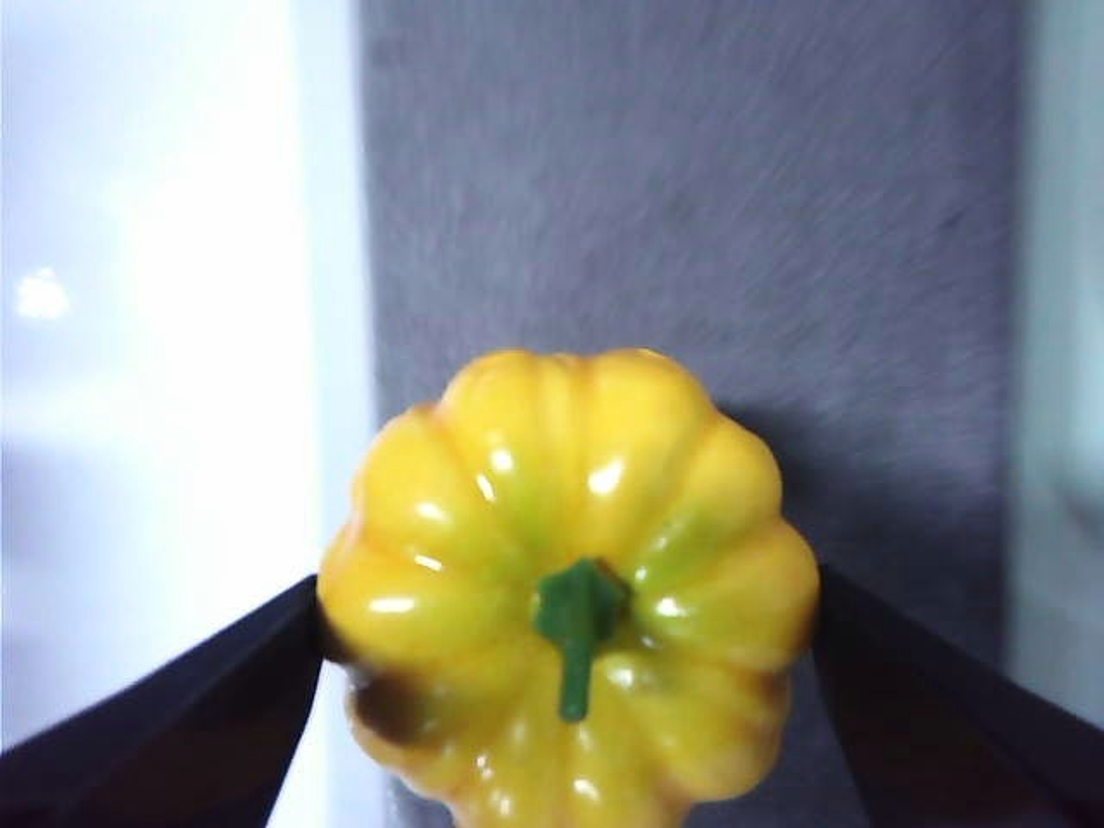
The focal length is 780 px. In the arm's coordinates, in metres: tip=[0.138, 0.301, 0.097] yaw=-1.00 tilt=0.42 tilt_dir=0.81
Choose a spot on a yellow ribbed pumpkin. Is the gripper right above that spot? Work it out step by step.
Yellow ribbed pumpkin: at (570, 589)
Spot straight below the gripper: (572, 598)
Gap right in the picture ≈ 0.002 m
Gap up in the picture ≈ 0.007 m
Picture right, in the arm's axes = (cos(yaw), sin(yaw)) = (cos(-1.00), sin(-1.00)) = (0.540, -0.841)
Picture up, in the arm's axes = (-sin(yaw), cos(yaw)) = (0.841, 0.540)
Move = gap right × picture right + gap up × picture up = 0.002 × (0.540, -0.841) + 0.007 × (0.841, 0.540) = (0.007, 0.002) m
Goal = tip + move = (0.138, 0.301) + (0.007, 0.002) = (0.145, 0.303) m
Distance to move = √(0.007² + 0.002²) = 0.007 m
Lined up (within 0.02 m)? 0.007 < 0.02, so yes
